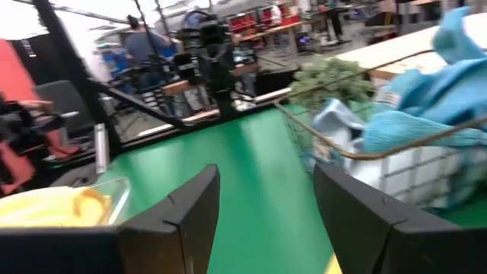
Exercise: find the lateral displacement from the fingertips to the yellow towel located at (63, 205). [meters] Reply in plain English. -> That's 0.201 m to the left.
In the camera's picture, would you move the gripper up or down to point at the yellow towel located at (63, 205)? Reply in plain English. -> Needs to go down.
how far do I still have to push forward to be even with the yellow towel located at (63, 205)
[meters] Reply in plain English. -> 0.123 m or so.
